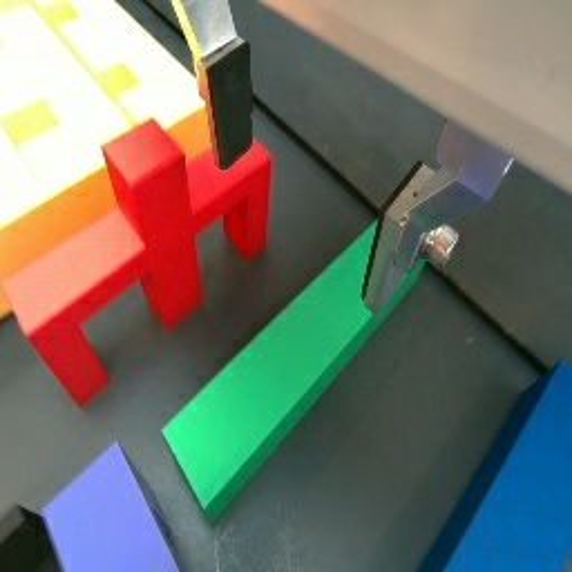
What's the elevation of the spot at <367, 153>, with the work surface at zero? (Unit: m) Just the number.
0.027
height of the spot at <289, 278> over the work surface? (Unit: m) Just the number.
0.000
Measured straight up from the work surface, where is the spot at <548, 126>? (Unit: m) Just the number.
0.183
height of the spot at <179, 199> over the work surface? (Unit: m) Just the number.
0.079
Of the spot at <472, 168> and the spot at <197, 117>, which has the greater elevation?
spot at <472, 168>
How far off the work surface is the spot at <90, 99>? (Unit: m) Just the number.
0.053
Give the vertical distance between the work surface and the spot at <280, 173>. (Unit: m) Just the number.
0.000
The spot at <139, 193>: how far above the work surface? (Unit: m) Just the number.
0.094
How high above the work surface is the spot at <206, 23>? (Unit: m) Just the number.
0.156
